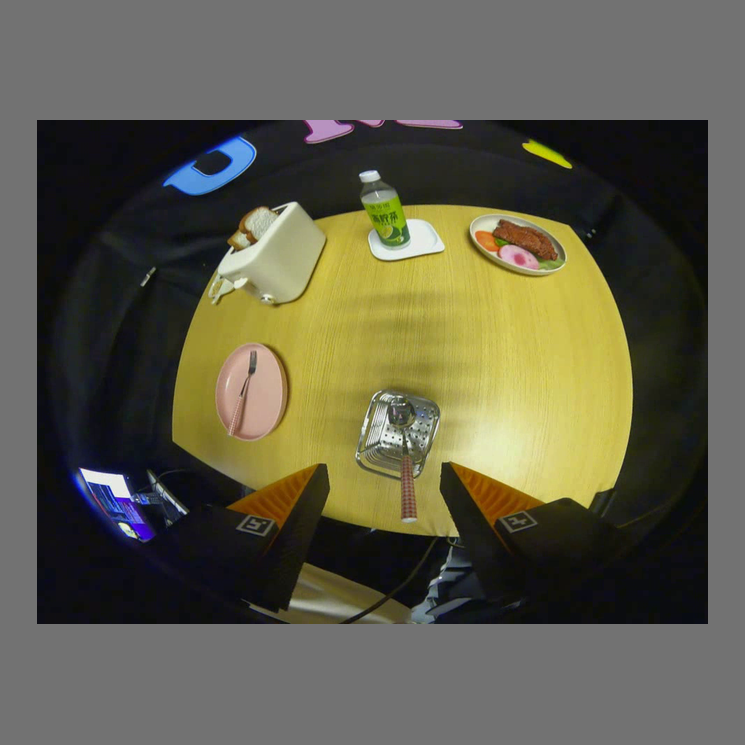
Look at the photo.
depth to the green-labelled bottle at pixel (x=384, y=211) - 28 cm
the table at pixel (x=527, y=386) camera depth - 28 cm
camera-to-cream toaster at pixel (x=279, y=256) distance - 33 cm
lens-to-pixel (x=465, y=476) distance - 11 cm
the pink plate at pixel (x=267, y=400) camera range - 40 cm
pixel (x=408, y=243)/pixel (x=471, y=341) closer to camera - Pixel (x=471, y=341)
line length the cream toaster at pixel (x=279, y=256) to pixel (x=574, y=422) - 58 cm
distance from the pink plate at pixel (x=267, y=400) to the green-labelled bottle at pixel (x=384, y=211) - 43 cm
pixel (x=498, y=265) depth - 34 cm
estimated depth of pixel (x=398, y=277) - 39 cm
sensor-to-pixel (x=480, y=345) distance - 32 cm
